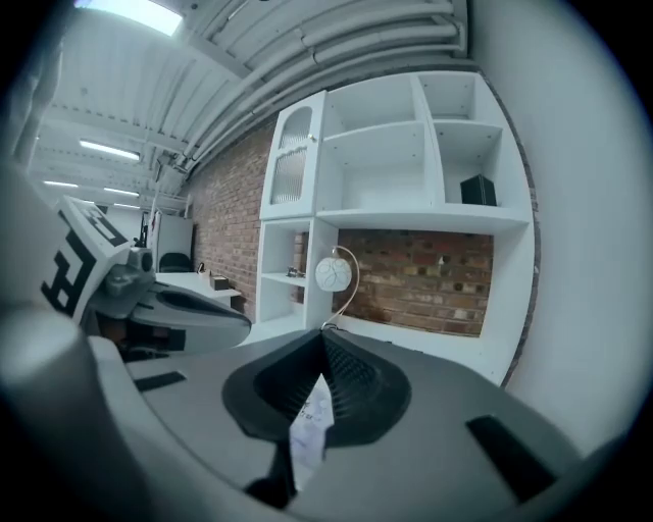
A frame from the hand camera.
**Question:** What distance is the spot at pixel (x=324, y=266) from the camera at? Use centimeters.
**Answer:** Somewhere near 51.8 cm.

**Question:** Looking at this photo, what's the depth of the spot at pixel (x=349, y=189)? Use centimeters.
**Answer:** Close to 73.4 cm.

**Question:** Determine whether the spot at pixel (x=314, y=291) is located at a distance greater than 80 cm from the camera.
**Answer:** no

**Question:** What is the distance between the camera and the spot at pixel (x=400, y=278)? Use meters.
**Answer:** It's about 0.667 m away.

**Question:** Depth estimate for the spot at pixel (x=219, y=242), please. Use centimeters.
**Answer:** Maybe 151.4 cm.

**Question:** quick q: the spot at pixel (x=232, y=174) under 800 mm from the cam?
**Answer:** no

